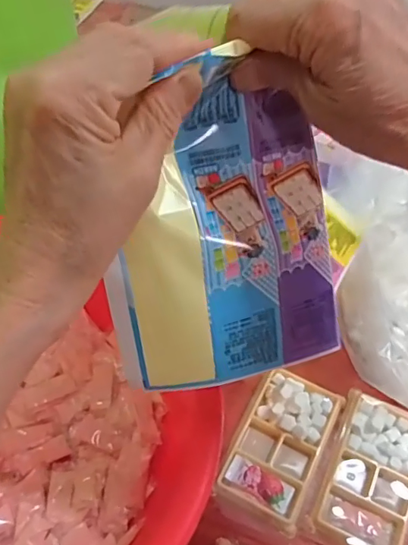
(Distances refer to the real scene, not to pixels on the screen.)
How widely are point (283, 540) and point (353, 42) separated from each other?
354 millimetres

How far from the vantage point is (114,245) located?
200 mm

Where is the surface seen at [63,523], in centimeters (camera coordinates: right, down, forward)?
(-10.9, 19.5, 35.3)

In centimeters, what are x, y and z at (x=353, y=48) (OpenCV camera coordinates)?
(5.6, -8.3, 19.9)

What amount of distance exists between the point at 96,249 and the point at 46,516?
0.878 feet

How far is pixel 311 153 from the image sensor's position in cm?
27.3

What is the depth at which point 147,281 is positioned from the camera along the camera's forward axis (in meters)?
0.240

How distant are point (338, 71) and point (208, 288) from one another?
11.1 cm

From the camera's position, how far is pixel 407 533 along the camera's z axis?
1.266 ft

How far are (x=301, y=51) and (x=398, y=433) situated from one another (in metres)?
0.347

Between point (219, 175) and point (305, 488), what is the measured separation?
28.1cm

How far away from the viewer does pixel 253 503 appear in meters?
0.386

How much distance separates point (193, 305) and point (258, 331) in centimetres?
4.3

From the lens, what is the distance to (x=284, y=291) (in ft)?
0.881

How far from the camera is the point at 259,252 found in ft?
0.843

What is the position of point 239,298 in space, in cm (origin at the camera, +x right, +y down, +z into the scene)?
(1.8, 1.6, 26.0)

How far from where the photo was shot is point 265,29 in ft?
0.700

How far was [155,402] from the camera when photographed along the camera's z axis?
40.7cm
